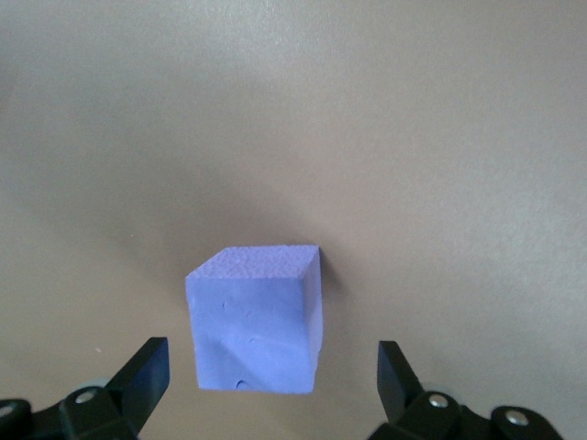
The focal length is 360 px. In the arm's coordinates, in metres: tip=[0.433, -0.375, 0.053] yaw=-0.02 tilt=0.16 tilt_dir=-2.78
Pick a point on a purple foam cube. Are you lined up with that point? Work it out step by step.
Purple foam cube: pixel (258, 321)
Where the gripper would land: (274, 358)
Gap right in the image ≈ -0.005 m
Gap up in the image ≈ 0.019 m
Image right, in the arm's axes = (cos(yaw), sin(yaw)) = (cos(-0.02), sin(-0.02)) = (1.000, -0.020)
Image up, in the arm's axes = (-sin(yaw), cos(yaw)) = (0.020, 1.000)
Move = gap right · image right + gap up · image up = -0.005 · (1.000, -0.020) + 0.019 · (0.020, 1.000) = (-0.005, 0.019) m
New position = tip + move = (0.433, -0.375) + (-0.005, 0.019) = (0.428, -0.356) m
Length of the move = √((-0.005)² + 0.019²) = 0.01965 m
Lined up (within 0.02 m)? 0.01965 < 0.02, so yes
